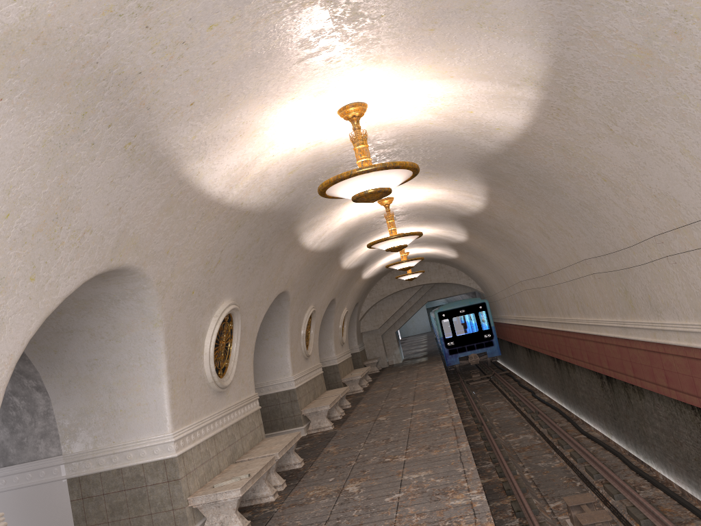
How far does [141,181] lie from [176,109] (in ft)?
2.35

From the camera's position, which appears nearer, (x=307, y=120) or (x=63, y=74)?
(x=63, y=74)

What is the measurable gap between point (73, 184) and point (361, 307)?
833 inches

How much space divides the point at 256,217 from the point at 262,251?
122 cm

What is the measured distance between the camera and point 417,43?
4.71 metres

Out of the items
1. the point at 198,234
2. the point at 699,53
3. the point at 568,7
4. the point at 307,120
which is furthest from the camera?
the point at 198,234

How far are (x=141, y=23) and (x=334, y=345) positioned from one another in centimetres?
1560

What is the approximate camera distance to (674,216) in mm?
5528

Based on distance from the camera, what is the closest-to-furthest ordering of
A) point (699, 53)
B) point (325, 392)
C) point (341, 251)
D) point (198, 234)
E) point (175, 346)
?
point (699, 53) → point (198, 234) → point (175, 346) → point (341, 251) → point (325, 392)

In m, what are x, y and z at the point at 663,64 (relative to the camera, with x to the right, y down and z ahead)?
(2.02, -1.28, 3.91)

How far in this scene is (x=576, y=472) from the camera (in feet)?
32.2

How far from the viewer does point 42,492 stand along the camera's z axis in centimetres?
672

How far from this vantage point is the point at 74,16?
3077 millimetres

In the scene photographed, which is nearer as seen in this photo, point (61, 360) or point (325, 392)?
point (61, 360)

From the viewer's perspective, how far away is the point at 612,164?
19.0 feet

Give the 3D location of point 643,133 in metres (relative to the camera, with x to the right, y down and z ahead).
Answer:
(2.35, -1.04, 4.88)

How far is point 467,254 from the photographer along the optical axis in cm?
1844

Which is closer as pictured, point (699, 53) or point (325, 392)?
point (699, 53)

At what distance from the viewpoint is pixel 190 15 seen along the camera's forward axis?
11.7ft

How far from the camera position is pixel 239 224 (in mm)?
7224

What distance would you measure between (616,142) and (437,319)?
18.9 m

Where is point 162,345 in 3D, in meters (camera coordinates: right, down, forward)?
(-2.02, 0.88, 6.51)

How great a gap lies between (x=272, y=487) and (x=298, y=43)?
18.8 feet
